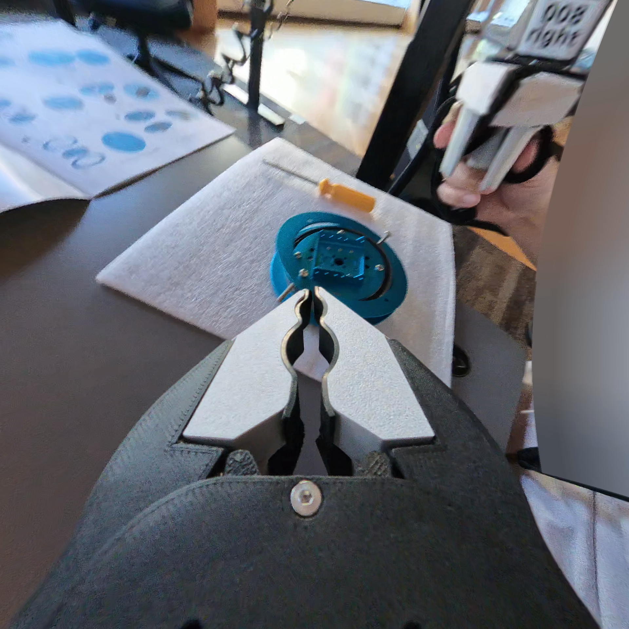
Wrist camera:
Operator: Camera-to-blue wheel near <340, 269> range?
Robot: Approximately 217 mm
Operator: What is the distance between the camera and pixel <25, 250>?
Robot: Approximately 193 mm
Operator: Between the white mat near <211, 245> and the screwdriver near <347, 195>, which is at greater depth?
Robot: The screwdriver
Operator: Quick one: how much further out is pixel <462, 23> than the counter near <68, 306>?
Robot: Approximately 253 mm
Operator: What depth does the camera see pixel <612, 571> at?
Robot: Approximately 167 mm
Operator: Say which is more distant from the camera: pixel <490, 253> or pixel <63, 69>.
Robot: Pixel <490, 253>
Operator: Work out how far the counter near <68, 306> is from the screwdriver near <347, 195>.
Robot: Approximately 283 mm
